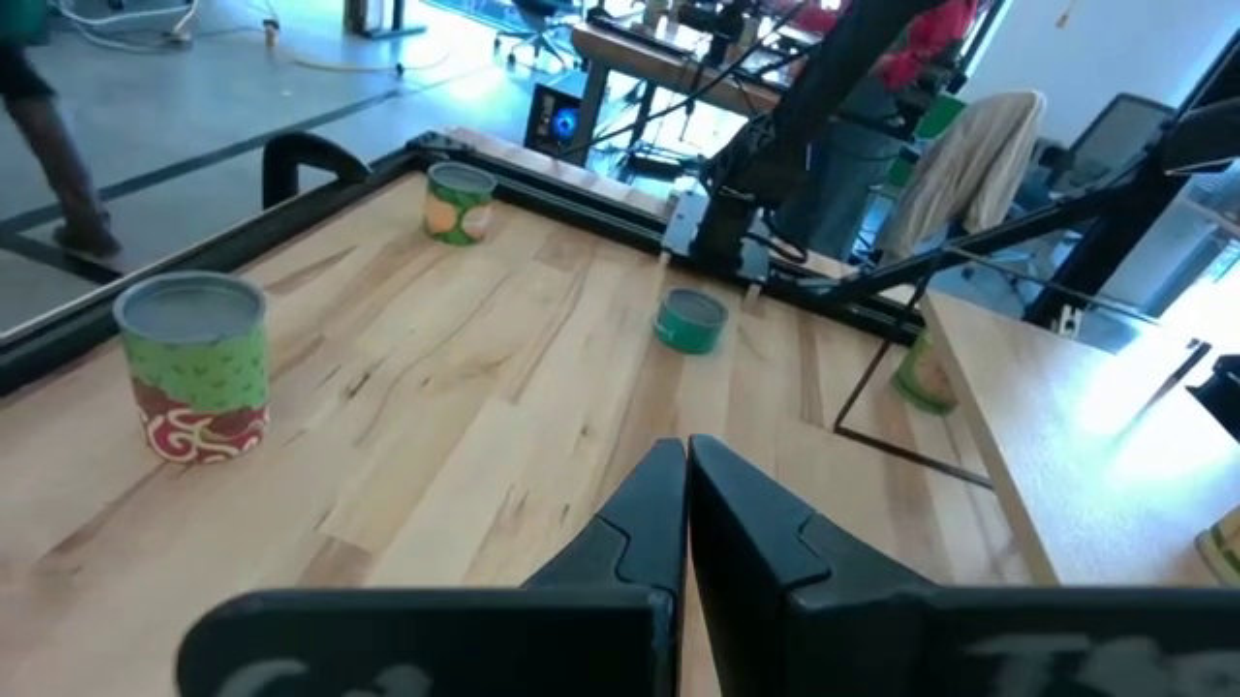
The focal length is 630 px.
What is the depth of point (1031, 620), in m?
0.04
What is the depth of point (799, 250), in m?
0.78
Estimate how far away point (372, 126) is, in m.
3.11
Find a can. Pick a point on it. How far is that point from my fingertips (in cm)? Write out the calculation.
Where the fingertips would meet: pixel (684, 464), depth ≈ 11.0 cm
Can: pixel (186, 312), depth ≈ 32.4 cm
Ahead = object depth - fingertip depth = 32.4 - 11.0 = 21.4 cm
Right of the fingertips ≈ -23.9 cm
Down from the fingertips ≈ -4.1 cm
Total distance = sqrt(ahead^2 + right^2 + down^2) = sqrt(21.4^2 + (-23.9)^2 + (-4.1)^2) = 32.3 cm
